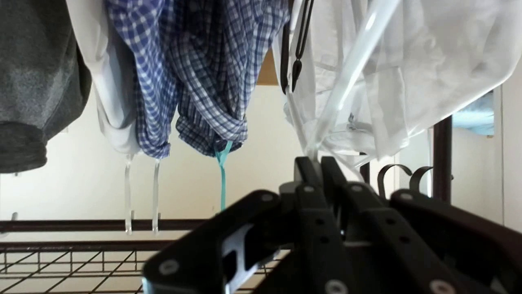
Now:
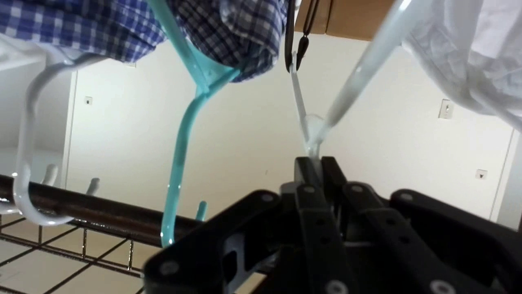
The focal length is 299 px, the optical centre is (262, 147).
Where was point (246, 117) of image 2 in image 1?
[186, 163]
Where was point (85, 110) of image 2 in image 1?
[14, 183]
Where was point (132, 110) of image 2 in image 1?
[69, 175]
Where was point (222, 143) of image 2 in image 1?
[168, 191]
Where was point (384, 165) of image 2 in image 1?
hidden
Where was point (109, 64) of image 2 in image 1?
hidden
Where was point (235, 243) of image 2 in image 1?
on the gripper
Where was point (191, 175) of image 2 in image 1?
hidden
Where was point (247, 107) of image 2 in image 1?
[186, 153]
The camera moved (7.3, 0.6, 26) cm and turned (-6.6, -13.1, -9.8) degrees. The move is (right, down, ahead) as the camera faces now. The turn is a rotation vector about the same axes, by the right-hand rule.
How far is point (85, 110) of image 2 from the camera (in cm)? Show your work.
In image 1: (14, 183)
Lens distortion: small
With the camera's turn undone = (14, 183) rotated by (6.6, 13.1, 9.8) degrees = (113, 114)
Shift in x = 113 - 85 = 28 px
Pixels from centre = 113 - 262 = -149 px
Depth = (focal length * move right - pixels from centre * move ahead) / shift = (299 * 7.3 - (-149) * 26) / 28 = (2182.7 - (-3874)) / 28 = 6056.7 / 28 = 216.3 cm
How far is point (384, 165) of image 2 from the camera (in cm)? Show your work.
In image 1: hidden, so can't triangulate
Depth ≈ 187.8 cm
